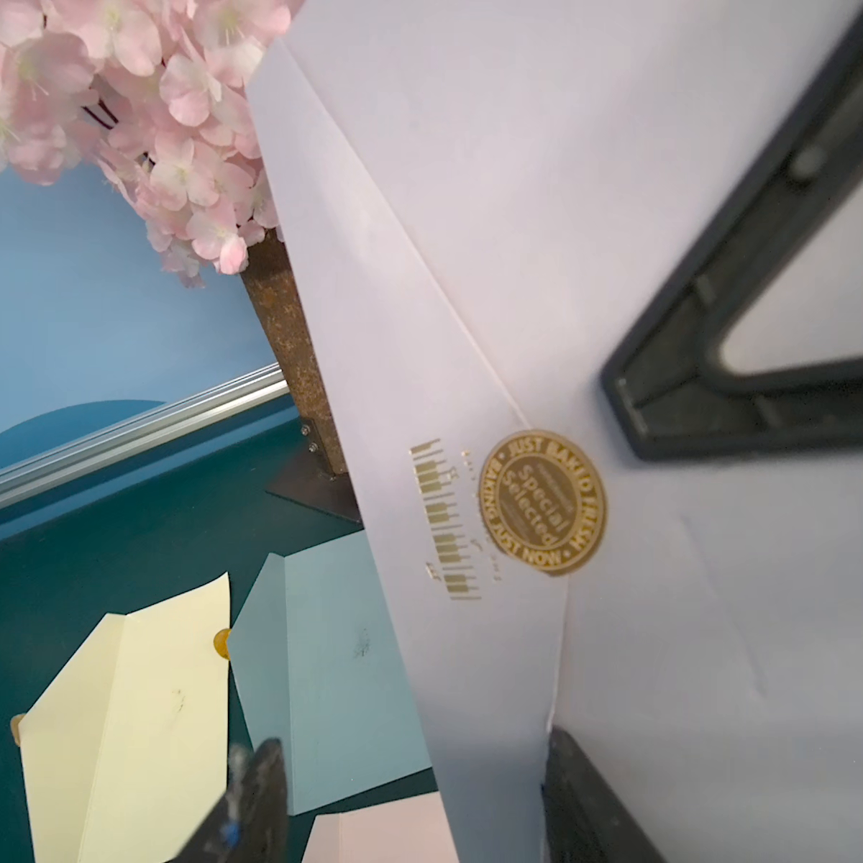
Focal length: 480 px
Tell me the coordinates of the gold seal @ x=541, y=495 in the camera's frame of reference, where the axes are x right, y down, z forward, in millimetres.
(22, 4, 84)
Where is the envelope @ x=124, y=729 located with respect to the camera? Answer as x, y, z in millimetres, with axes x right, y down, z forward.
(-235, 196, 392)
